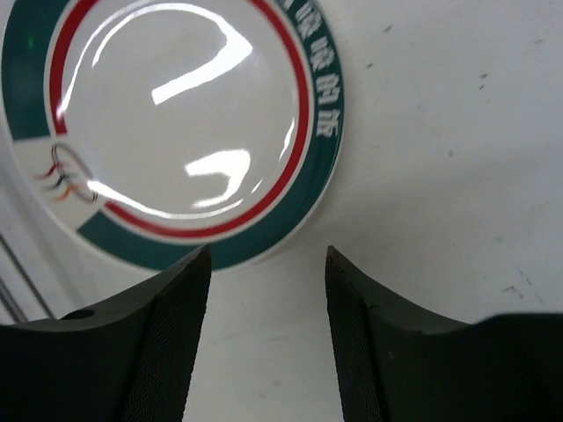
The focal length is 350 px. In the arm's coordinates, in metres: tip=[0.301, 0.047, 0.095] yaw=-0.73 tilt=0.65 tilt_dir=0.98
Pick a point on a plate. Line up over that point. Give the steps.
Plate: at (174, 127)
Going straight down, the gripper lands at: (282, 218)
Gap right in the image: about -0.070 m
Gap up in the image: about 0.054 m
Image right, in the arm's axes = (cos(yaw), sin(yaw)) = (cos(-0.73), sin(-0.73)) = (0.745, -0.667)
Image up, in the arm's axes = (-sin(yaw), cos(yaw)) = (0.667, 0.745)
Move = gap right * image right + gap up * image up = -0.070 * (0.745, -0.667) + 0.054 * (0.667, 0.745) = (-0.016, 0.087) m
New position = tip + move = (0.301, 0.047) + (-0.016, 0.087) = (0.285, 0.134) m
Length of the move = sqrt((-0.016)^2 + 0.087^2) = 0.088 m
Lined up before moving (within 0.02 m)? 0.088 >= 0.02, so no
